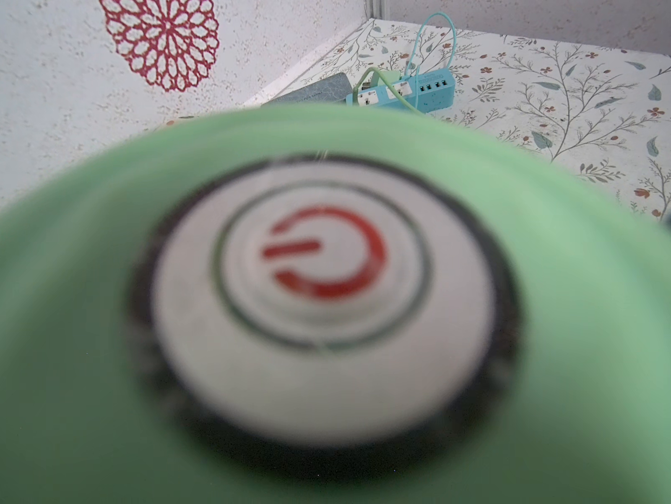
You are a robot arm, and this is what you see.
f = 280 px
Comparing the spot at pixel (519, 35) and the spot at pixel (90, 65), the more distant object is the spot at pixel (519, 35).
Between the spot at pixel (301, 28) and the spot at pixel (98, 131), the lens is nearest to the spot at pixel (98, 131).
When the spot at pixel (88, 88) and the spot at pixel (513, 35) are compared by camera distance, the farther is the spot at pixel (513, 35).
